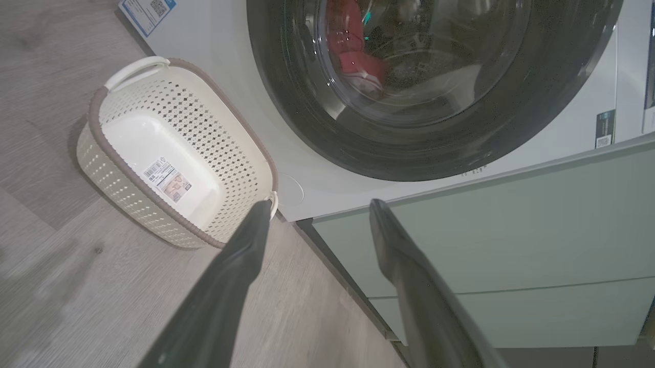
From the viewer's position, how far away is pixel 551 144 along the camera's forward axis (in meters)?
0.431

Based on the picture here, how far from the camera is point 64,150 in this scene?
37.8cm

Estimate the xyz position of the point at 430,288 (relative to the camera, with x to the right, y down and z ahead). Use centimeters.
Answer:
(2.7, 2.5, 6.6)

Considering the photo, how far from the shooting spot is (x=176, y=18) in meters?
0.458

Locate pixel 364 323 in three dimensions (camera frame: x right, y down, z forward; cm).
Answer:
(16.1, 56.2, 108.2)

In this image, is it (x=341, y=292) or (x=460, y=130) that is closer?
(x=460, y=130)

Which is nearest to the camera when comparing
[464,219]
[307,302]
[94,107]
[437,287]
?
[437,287]

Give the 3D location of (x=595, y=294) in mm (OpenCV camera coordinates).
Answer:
(754, 283, 662)

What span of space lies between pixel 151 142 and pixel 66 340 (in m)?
0.353

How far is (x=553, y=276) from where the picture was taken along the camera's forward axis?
0.658 meters

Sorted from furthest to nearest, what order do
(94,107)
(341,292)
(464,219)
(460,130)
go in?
1. (341,292)
2. (464,219)
3. (460,130)
4. (94,107)

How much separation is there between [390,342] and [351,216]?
0.943 meters

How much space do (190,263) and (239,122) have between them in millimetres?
307

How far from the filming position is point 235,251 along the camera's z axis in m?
0.079

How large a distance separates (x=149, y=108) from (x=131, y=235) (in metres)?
0.251

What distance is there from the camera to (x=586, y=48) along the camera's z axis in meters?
0.315

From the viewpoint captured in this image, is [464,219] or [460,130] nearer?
[460,130]

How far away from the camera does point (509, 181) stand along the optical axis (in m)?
0.510

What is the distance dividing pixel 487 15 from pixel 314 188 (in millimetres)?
465

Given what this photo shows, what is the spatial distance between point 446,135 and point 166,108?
549mm

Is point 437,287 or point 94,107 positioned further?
point 94,107

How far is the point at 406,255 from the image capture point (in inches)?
2.99

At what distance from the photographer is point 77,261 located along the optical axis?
1.178ft
